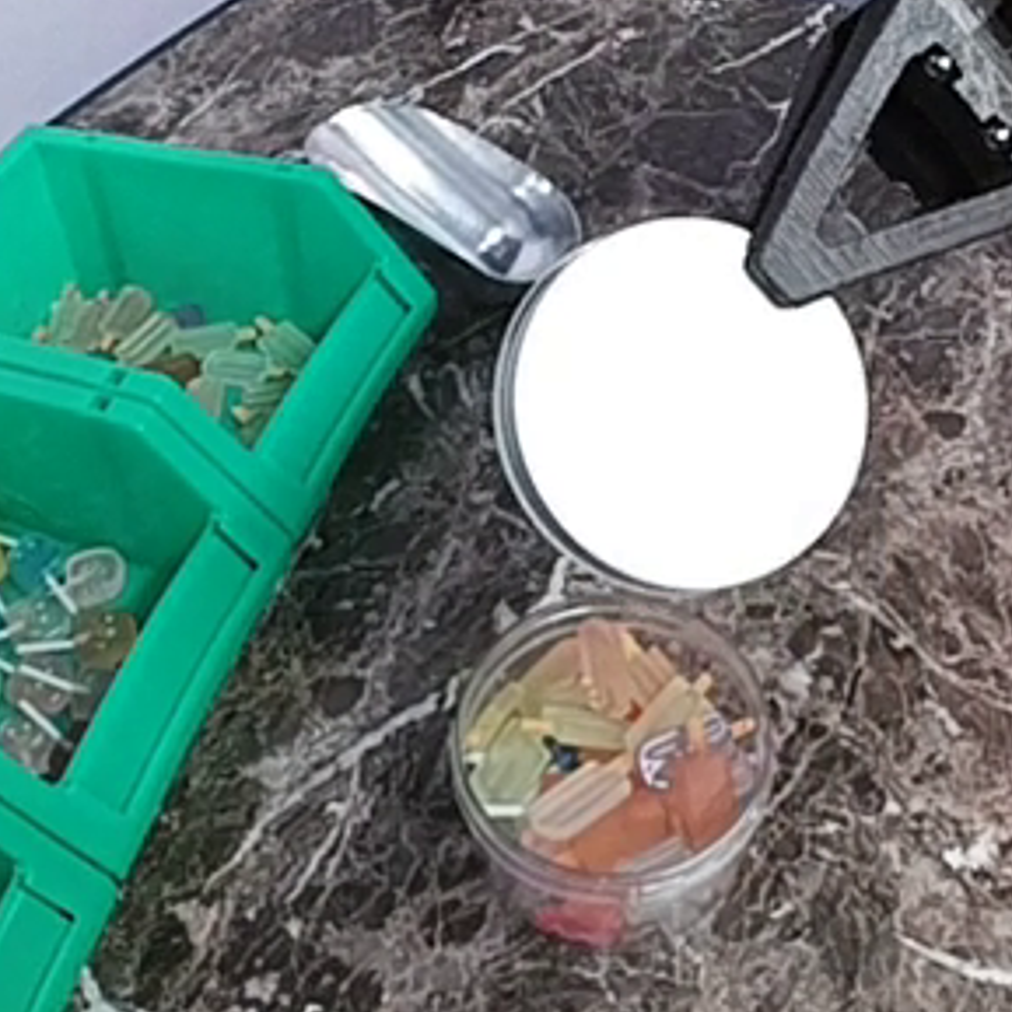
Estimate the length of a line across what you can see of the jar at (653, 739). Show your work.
Actual span ≈ 8.6 cm
Opposite edges: (483, 859), (750, 672)
Span in pixels = √((750 − 483)² + (859 − 672)²) = 326 px
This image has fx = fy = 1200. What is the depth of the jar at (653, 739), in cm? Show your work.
Depth = focal length × actual span / span in pixels = 1200 × 8.6 / 326 = 31.7 cm
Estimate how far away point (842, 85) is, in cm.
25.2
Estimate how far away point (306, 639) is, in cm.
38.2
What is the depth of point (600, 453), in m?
0.252
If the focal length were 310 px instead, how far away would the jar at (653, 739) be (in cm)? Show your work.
Depth = focal length × actual span / span in pixels = 310 × 8.6 / 326 = 8.2 cm
